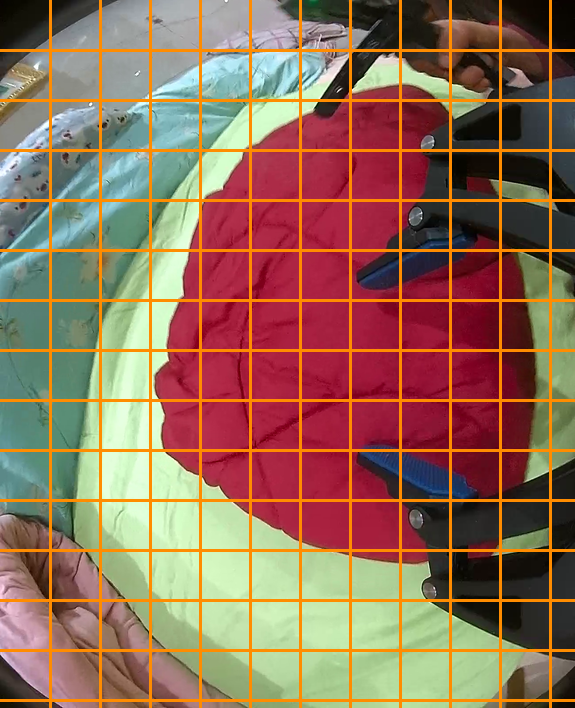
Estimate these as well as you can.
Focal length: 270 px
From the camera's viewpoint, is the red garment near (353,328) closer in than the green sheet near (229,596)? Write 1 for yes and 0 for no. 1
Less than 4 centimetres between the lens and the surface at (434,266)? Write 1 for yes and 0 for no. 0
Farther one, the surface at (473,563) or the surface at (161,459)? surface at (161,459)
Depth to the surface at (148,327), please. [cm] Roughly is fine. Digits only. 42
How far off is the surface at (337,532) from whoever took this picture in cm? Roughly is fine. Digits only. 11
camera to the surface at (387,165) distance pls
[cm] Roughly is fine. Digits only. 14
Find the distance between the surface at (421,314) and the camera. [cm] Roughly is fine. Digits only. 12
